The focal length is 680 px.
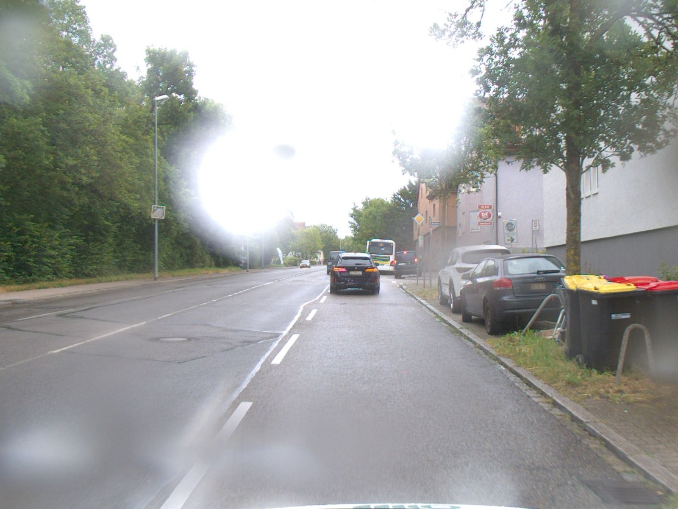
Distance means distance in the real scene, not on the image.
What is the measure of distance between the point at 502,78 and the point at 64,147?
26458 mm

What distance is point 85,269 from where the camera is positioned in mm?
36204

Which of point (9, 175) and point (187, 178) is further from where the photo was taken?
point (187, 178)

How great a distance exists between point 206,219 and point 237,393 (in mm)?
53213

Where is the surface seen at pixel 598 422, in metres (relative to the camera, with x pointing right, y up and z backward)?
(2.32, -1.43, -6.02)

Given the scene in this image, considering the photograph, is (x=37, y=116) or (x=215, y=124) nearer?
(x=37, y=116)

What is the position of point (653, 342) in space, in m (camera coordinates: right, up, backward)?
(3.95, -1.06, -8.43)

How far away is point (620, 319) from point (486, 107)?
11.7 feet

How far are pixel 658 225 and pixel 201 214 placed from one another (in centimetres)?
4631

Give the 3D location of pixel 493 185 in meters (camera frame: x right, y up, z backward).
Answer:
(10.19, 4.37, -44.77)

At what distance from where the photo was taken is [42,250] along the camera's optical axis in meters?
31.1

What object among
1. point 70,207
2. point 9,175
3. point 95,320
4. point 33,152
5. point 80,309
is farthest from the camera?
point 70,207

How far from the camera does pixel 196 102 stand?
57010 mm

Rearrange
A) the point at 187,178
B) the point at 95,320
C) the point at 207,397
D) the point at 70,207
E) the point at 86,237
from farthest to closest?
1. the point at 187,178
2. the point at 86,237
3. the point at 70,207
4. the point at 95,320
5. the point at 207,397

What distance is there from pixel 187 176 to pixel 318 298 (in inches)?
1406

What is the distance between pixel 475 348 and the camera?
423 inches

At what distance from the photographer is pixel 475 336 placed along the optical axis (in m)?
12.3

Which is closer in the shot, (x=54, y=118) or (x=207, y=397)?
(x=207, y=397)

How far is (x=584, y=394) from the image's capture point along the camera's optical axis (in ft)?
23.0

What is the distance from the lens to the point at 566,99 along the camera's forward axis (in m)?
8.99

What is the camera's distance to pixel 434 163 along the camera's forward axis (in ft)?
87.0

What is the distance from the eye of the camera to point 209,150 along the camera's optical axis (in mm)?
65731

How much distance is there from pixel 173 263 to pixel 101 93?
2350 centimetres
